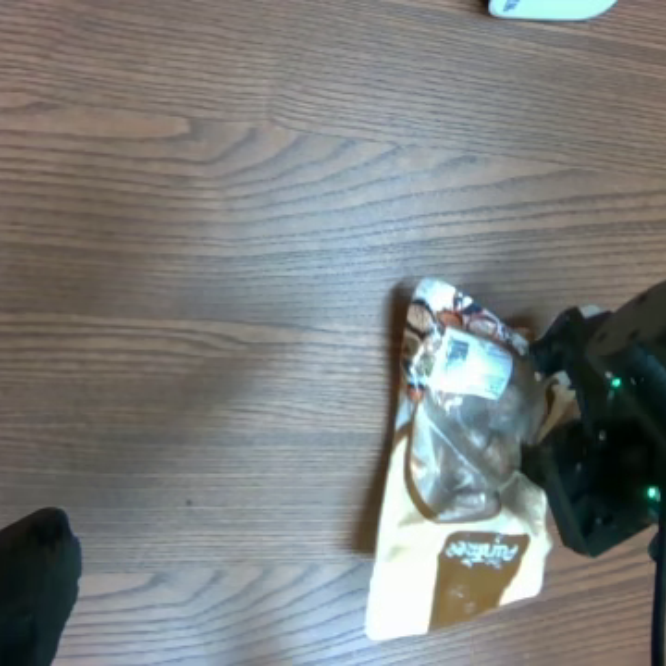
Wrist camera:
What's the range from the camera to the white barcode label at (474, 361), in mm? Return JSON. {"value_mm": 389}
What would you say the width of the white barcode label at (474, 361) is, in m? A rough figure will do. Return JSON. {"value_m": 0.04}
